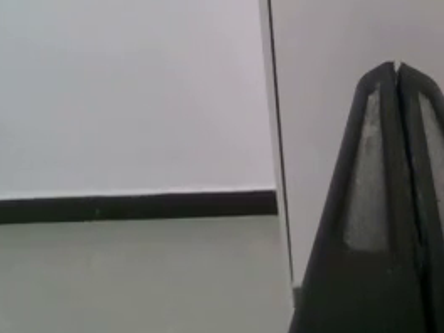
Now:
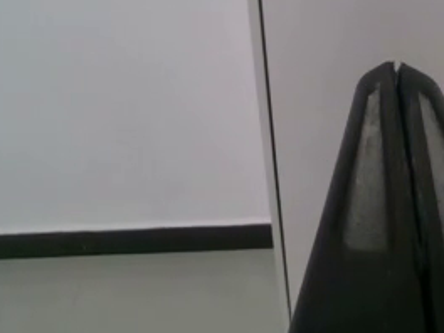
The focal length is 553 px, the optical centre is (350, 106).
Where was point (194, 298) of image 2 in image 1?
[200, 259]
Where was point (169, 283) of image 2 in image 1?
[177, 245]
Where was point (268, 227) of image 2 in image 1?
[273, 194]
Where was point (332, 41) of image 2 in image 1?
out of view
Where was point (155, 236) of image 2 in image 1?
[164, 201]
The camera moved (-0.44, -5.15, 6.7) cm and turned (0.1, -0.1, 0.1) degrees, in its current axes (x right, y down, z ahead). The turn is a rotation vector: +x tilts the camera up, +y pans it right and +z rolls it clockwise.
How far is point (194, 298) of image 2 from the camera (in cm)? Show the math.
In image 1: (200, 259)
Lens distortion: small
Corrected for the turn = (200, 259) rotated by (-0.1, 0.1, -0.1) degrees = (201, 260)
Disparity in y = 260 - 298 = -38 px
Pixels from centre = 260 - 106 = 154 px
Depth = (focal length * move down - pixels from centre * move ahead) / disparity = (553 * (-5.15) - 154 * 6.7) / (-38) = (-2847.95 - 1031.8) / (-38) = -3879.75 / (-38) = 102.1 cm
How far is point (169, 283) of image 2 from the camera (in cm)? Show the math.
In image 1: (177, 245)
Lens distortion: small
Corrected for the turn = (177, 245) rotated by (-0.1, 0.1, -0.1) degrees = (178, 246)
Disparity in y = 246 - 283 = -37 px
Pixels from centre = 246 - 106 = 140 px
Depth = (focal length * move down - pixels from centre * move ahead) / disparity = (553 * (-5.15) - 140 * 6.7) / (-37) = (-2847.95 - 938) / (-37) = -3785.95 / (-37) = 102.3 cm
